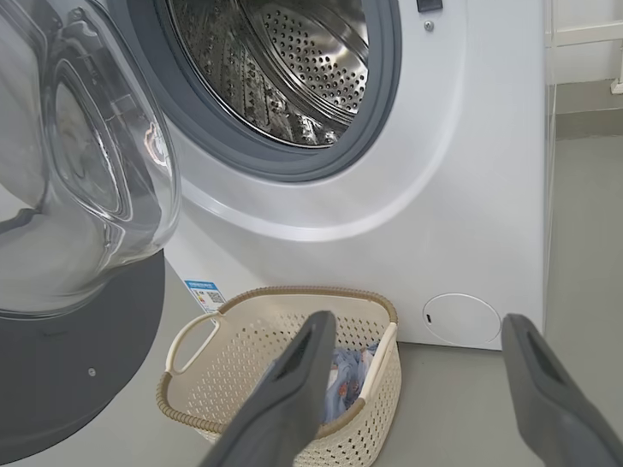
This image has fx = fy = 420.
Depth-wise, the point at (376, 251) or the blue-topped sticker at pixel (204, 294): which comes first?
the point at (376, 251)

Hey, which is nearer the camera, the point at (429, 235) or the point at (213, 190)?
the point at (429, 235)

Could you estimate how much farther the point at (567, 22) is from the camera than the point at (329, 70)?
approx. 7.4 in

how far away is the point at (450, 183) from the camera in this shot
approx. 16.2 in

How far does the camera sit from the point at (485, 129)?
approx. 14.3 in

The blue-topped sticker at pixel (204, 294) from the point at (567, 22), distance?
approx. 39.5 in

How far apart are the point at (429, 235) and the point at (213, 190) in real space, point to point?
approx. 11.7 in

